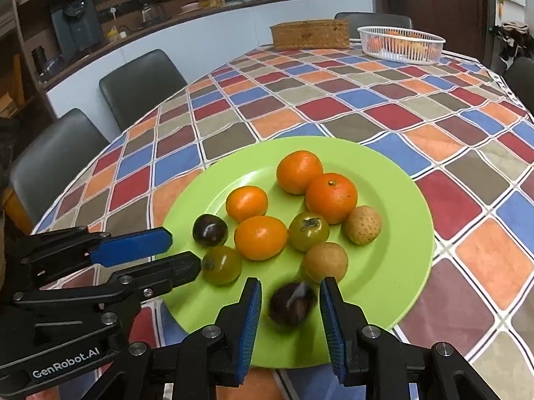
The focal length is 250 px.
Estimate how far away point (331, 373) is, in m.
0.13
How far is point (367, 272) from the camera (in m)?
0.16
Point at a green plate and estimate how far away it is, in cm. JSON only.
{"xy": [401, 262], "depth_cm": 15.3}
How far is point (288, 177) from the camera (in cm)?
20.6
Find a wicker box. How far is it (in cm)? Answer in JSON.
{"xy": [310, 34], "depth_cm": 64.7}
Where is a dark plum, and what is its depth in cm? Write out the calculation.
Pixel: (292, 304)
Opposite edges: (273, 292), (309, 313)
Span in the image = √((309 − 273)² + (313 − 292)²) = 42 px
Physical span ≈ 2.4 cm
Depth = focal length × physical span ÷ span in the image = 250 × 2.4 ÷ 42 = 14.3 cm
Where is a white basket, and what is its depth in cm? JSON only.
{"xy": [401, 42], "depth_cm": 49.3}
